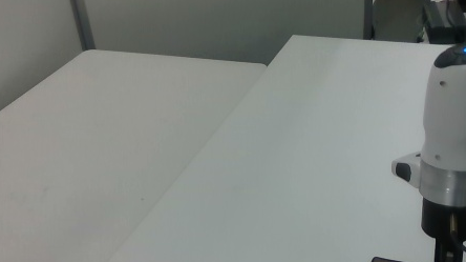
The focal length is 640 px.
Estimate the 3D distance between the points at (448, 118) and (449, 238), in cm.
15.9
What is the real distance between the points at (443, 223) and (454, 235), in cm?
2.1
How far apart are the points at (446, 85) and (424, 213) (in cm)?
17.6
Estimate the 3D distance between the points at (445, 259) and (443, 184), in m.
0.105
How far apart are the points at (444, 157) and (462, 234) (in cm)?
10.7
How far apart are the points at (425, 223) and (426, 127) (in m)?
0.129
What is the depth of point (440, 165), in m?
0.755
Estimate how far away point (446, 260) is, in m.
0.807
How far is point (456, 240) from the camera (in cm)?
79.7
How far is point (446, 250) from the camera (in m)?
0.807
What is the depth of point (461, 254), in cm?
82.5
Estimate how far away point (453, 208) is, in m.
0.811
